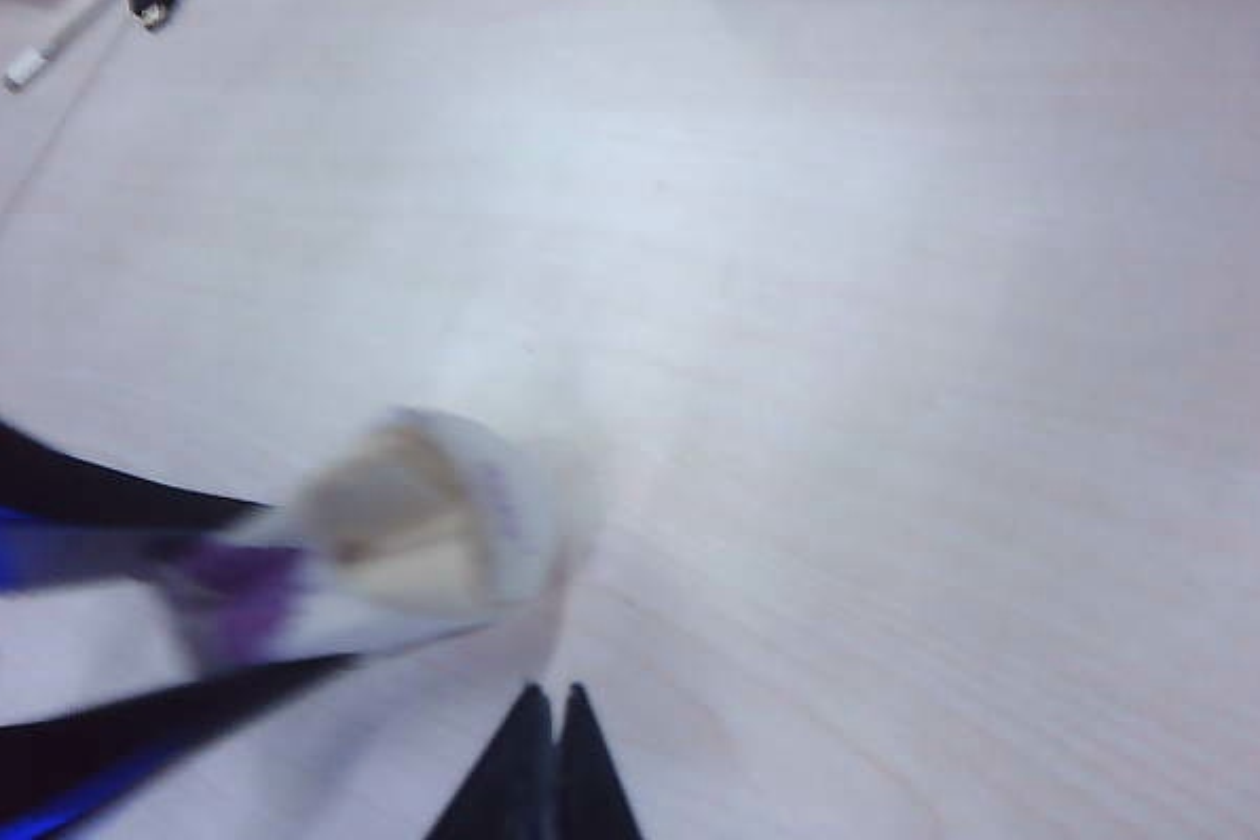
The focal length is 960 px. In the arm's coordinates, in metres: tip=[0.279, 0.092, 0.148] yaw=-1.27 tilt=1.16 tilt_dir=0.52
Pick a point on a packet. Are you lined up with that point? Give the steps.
Packet: pixel (398, 546)
Going straight down, the gripper lands at: (876, 824)
Error right in the image ≈ -0.076 m
Error up in the image ≈ 0.045 m
Image right, in the arm's axes = (cos(yaw), sin(yaw)) = (cos(-1.27), sin(-1.27)) = (0.296, -0.955)
Image up, in the arm's axes = (-sin(yaw), cos(yaw)) = (0.955, 0.296)
Move = error right * image right + error up * image up = -0.076 * (0.296, -0.955) + 0.045 * (0.955, 0.296) = (0.020, 0.086) m
Goal = tip + move = (0.279, 0.092) + (0.020, 0.086) = (0.299, 0.178) m
Distance to move = sqrt(0.020^2 + 0.086^2) = 0.088 m
Lined up (within 0.02 m)? 0.088 >= 0.02, so no
